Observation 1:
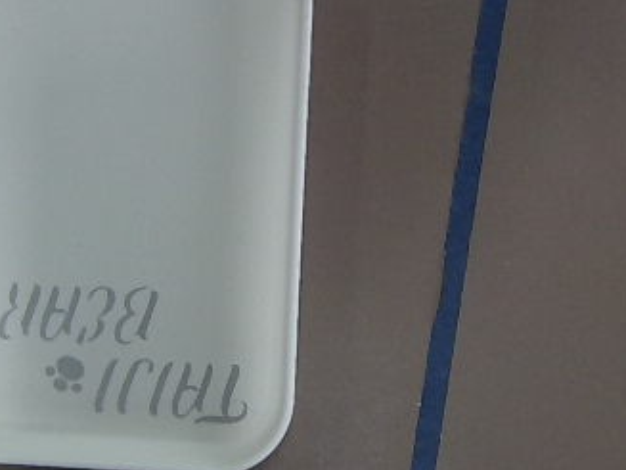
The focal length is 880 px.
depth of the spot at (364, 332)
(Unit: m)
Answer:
0.364 m
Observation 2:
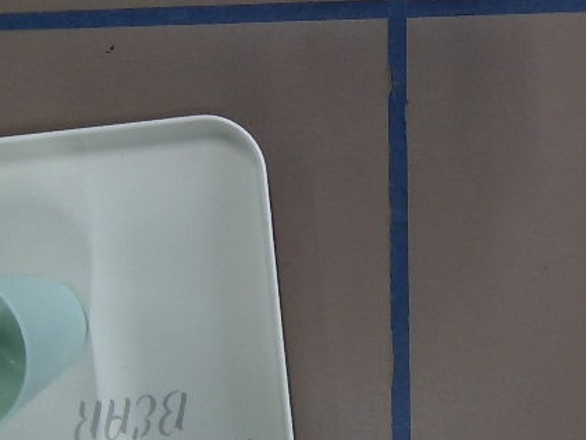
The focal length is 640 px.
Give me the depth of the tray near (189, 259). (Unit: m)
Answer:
0.359 m
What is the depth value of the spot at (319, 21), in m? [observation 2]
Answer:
0.353 m
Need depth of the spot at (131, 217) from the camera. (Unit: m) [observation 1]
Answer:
0.361 m
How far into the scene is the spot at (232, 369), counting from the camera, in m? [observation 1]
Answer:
0.367 m
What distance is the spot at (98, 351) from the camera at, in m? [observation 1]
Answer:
0.369 m
